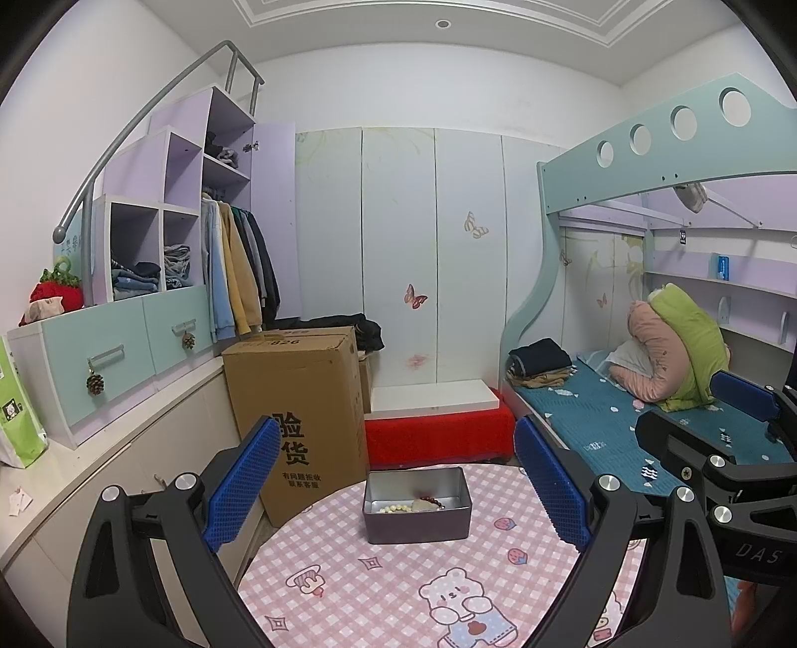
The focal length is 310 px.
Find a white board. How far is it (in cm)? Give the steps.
Location: (399, 228)
Edge pixels: (362, 258), (436, 257)
Span in pixels = sqrt((436 - 362)**2 + (258 - 257)**2) = 74 px
Real span ~ 39.9 cm
Depth = focal length * real span / span in pixels = 310 * 39.9 / 74 = 167.1 cm
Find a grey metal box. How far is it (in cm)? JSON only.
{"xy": [386, 487], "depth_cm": 44.6}
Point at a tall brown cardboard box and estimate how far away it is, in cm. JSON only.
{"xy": [300, 379], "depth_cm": 96.4}
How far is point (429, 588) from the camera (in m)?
0.283
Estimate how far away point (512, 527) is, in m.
0.370
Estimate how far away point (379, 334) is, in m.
1.577
